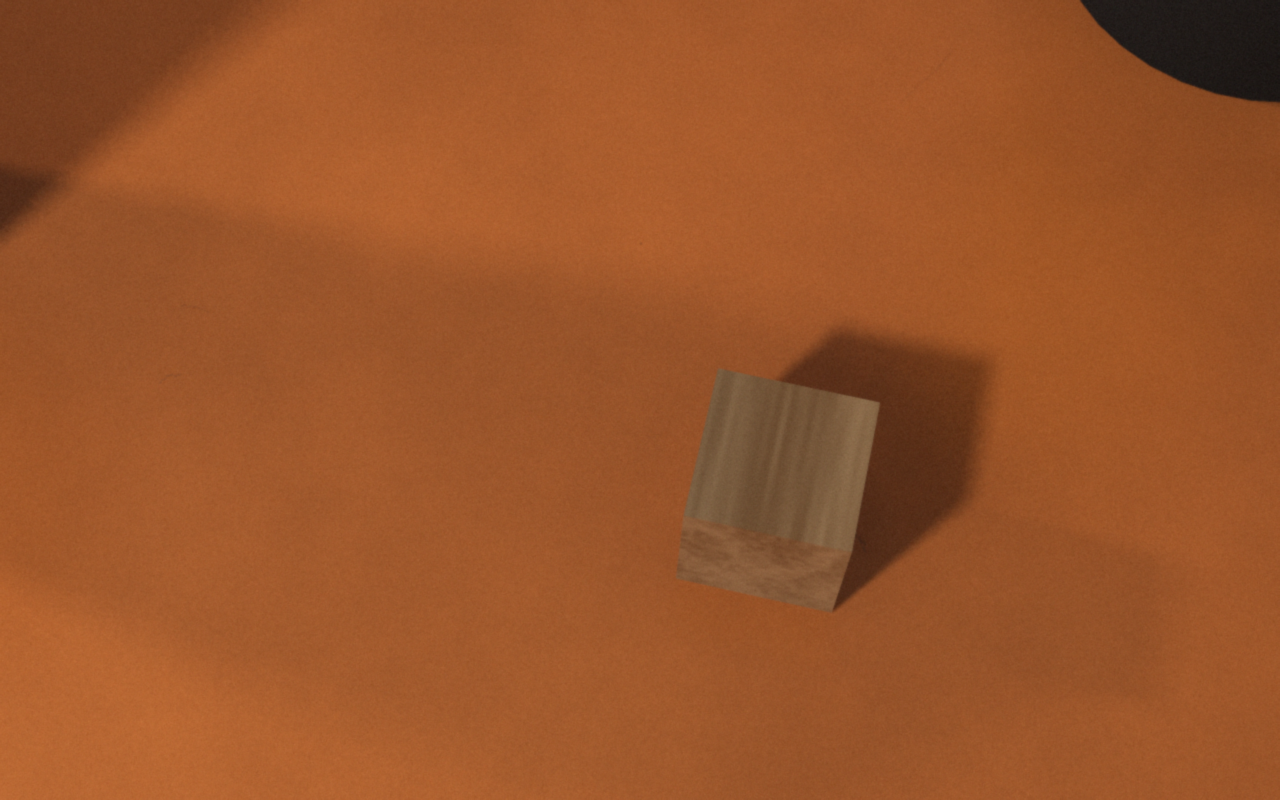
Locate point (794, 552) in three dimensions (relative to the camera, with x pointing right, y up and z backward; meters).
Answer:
(0.024, -0.023, -0.291)

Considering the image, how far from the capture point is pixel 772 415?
29.6 centimetres

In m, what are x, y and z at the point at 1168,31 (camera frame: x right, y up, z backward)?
(0.097, 0.068, -0.351)

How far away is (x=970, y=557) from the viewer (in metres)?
0.32

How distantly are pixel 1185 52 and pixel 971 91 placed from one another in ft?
0.13

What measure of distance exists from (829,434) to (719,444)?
17 millimetres

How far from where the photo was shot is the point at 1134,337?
0.33 m

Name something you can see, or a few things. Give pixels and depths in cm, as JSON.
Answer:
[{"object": "block", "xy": [776, 490], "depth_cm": 29.1}]

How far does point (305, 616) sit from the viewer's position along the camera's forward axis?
0.31m

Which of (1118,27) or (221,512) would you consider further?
(1118,27)

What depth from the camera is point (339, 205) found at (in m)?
0.34

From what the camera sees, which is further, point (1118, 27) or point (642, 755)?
point (1118, 27)

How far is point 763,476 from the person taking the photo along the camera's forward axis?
0.957 feet

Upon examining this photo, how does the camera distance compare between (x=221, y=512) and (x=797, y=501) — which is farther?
(x=221, y=512)

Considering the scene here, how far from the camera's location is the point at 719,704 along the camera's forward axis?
302 mm

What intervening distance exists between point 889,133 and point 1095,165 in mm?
38

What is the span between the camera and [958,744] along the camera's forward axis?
11.82 inches

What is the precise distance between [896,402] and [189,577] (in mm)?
121
